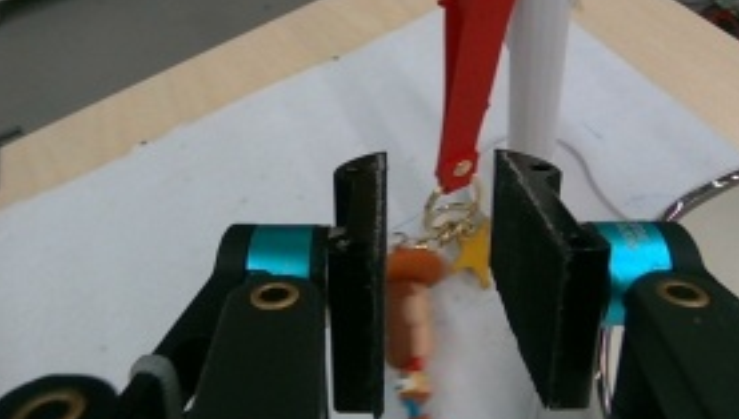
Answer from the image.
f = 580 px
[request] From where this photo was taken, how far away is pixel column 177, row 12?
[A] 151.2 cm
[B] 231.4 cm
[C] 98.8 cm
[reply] A
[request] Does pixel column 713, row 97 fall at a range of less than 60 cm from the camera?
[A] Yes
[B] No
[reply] A
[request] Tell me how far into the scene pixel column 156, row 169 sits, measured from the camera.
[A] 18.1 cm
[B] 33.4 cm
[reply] B
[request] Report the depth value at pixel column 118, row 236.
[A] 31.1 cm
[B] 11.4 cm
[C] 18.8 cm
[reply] A
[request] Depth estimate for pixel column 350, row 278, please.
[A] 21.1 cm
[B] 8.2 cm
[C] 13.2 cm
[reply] B
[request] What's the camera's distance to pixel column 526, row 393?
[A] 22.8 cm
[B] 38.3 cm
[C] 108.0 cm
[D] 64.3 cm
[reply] A
